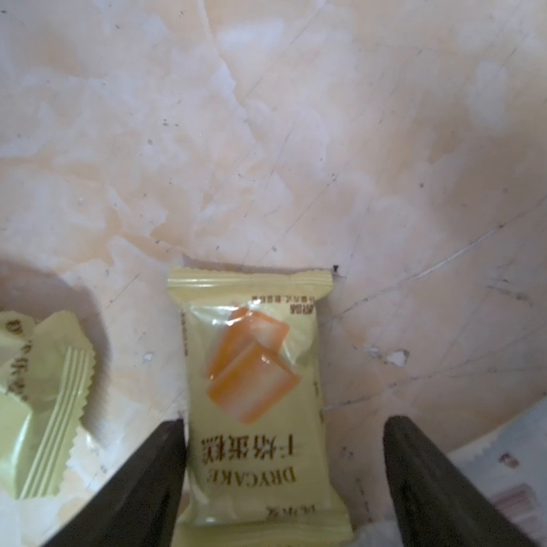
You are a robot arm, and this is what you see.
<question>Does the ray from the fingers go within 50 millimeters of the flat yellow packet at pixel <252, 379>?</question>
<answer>Yep.</answer>
